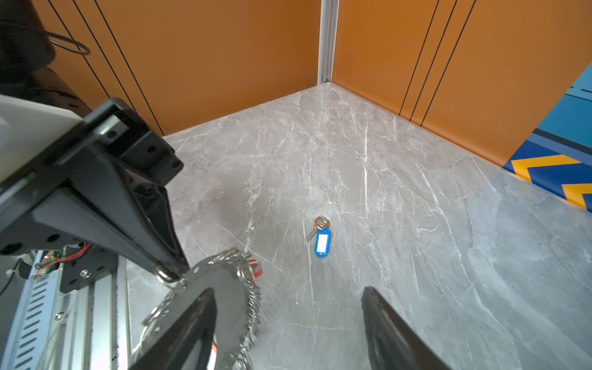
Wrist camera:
Question: Hey, is the blue-tagged key at (323, 235) within 0.13 metres of your fingertips right now? Yes or no?
Answer: No.

